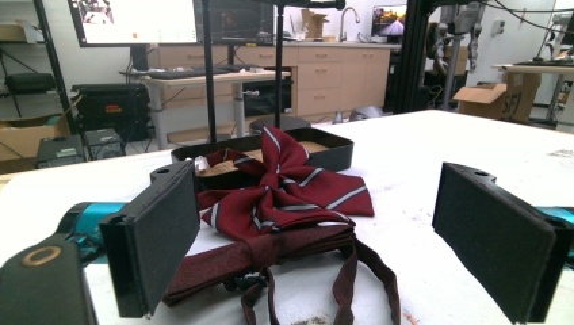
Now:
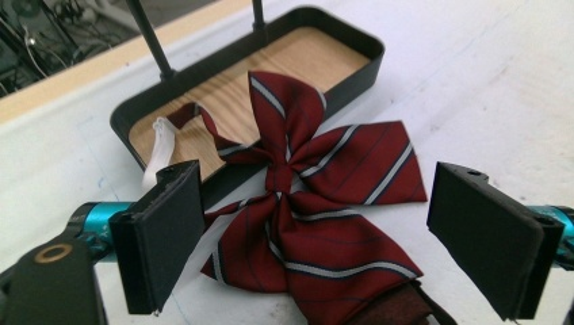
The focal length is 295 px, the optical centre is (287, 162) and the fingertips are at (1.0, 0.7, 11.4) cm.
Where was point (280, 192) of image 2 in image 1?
[268, 186]
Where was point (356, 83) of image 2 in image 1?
[334, 157]
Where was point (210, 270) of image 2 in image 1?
[208, 219]
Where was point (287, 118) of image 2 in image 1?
[282, 153]
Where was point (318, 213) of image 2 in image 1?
[292, 205]
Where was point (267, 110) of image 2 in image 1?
[269, 144]
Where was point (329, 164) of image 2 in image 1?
[305, 184]
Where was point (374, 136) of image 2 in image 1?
[338, 176]
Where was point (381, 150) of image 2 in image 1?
[342, 184]
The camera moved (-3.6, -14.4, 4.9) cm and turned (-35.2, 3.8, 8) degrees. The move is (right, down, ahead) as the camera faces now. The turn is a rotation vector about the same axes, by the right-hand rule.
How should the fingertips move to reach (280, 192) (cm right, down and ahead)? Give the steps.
Match in image 1: (268, 186)
Lens distortion: small
With the camera's turn undone = (268, 186) rotated by (35.2, -3.8, -8) degrees = (233, -7)
Shift in y = -7 - 192 = -199 px
Pixels from centre = -7 - 162 = -169 px
Depth = (focal length * move down - pixels from centre * move ahead) / shift = (295 * (-14.4) - (-169) * 4.9) / (-199) = (-4248 - (-828.1)) / (-199) = -3419.9 / (-199) = 17.2 cm
Right of the camera = (x - centre x) * depth / focal length = (280 - 287) * 17.2 / 295 = -0.4 cm
Down from the camera = (y - centre y) * depth / focal length = (192 - 162) * 17.2 / 295 = 1.7 cm
From the fingertips = (right, down, depth) - fingertips = (-0.4, 1.7, 17.2) - (1.0, 0.7, 11.4) = (-1.4, 1.0, 5.8) cm
Between the fingers? no
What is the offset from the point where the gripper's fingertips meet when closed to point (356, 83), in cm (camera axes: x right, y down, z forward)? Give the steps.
Match in image 1: (334, 157)
Lens distortion: small
With the camera's turn undone = (334, 157) rotated by (35.2, -3.8, -8) degrees = (306, -59)
Shift in y = -59 - 83 = -142 px
Pixels from centre = -59 - 162 = -221 px
Depth = (focal length * move down - pixels from centre * move ahead) / shift = (295 * (-14.4) - (-221) * 4.9) / (-142) = (-4248 - (-1082.9)) / (-142) = -3165.1 / (-142) = 22.3 cm
Right of the camera = (x - centre x) * depth / focal length = (356 - 287) * 22.3 / 295 = 5.2 cm
Down from the camera = (y - centre y) * depth / focal length = (83 - 162) * 22.3 / 295 = -6.0 cm
From the fingertips = (right, down, depth) - fingertips = (5.2, -6.0, 22.3) - (1.0, 0.7, 11.4) = (4.2, -6.7, 10.9) cm
Between the fingers? no
